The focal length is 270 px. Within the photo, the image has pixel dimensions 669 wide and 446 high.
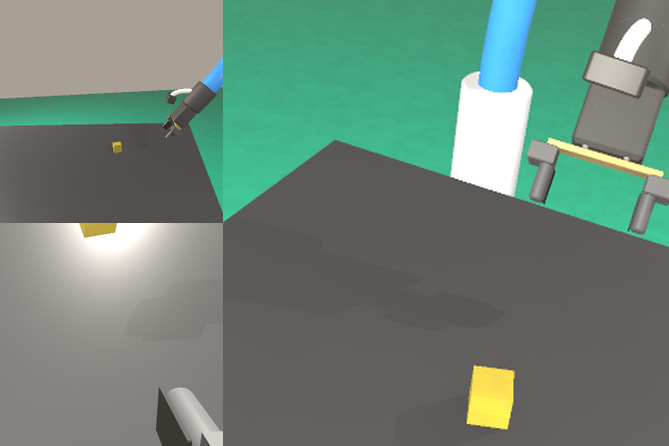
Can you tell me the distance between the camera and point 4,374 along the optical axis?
17.0 cm

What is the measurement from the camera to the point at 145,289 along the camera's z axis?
210 mm

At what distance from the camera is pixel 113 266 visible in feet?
0.706

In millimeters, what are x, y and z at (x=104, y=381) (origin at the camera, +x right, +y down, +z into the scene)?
(-4, 31, 176)

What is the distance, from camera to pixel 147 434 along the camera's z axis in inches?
6.54

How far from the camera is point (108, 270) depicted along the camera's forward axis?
21.3cm

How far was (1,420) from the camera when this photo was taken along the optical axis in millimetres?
159

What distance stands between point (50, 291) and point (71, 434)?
103 millimetres

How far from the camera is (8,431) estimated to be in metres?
0.157

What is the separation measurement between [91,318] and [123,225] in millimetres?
98

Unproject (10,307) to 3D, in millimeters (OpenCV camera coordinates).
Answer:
(-73, -20, 190)

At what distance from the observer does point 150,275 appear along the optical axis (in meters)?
0.216

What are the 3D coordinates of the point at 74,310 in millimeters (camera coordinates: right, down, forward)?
(-27, -18, 195)

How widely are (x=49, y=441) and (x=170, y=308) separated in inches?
5.02

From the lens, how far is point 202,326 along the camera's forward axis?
0.203 meters
